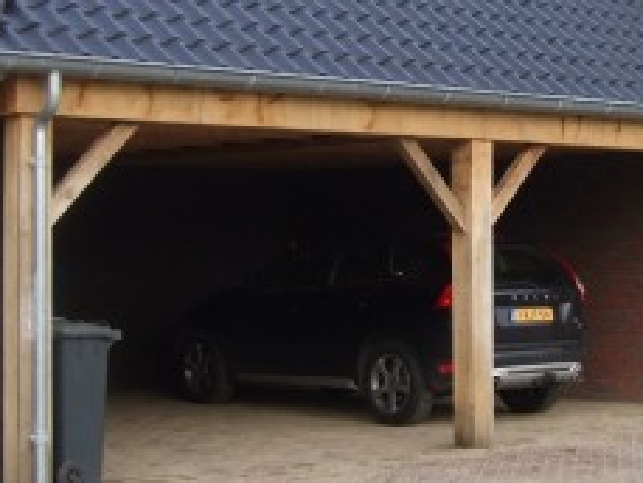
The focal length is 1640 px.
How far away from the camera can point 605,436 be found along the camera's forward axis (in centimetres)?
1298

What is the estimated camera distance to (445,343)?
13.6 metres

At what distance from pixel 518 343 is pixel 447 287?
771mm

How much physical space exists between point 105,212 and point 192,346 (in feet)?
7.98

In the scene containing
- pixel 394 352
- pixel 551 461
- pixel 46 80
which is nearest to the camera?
pixel 46 80

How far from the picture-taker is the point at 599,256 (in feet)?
52.2

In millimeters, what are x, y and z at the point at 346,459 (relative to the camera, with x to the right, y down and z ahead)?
(188, 1580, 11997)

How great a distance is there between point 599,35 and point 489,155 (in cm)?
251

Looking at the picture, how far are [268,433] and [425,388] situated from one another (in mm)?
1357

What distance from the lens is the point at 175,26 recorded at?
10882 mm

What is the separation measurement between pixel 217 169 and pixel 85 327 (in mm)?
8290

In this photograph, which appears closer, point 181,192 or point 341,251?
point 341,251

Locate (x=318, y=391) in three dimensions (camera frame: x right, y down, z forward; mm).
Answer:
(-22, 1517, 16686)

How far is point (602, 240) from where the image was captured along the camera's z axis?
52.1 feet

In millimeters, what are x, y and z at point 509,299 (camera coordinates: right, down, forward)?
(1576, 483, 13687)

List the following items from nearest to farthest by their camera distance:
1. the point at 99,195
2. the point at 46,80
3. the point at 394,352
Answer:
1. the point at 46,80
2. the point at 394,352
3. the point at 99,195

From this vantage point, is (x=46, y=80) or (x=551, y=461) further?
(x=551, y=461)

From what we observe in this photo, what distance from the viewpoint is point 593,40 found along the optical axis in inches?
551

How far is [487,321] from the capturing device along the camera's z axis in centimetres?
1227

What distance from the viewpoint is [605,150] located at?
14219mm

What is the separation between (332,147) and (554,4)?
9.09 ft

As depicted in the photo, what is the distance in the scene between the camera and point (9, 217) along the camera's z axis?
9.95 m

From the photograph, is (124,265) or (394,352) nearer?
(394,352)
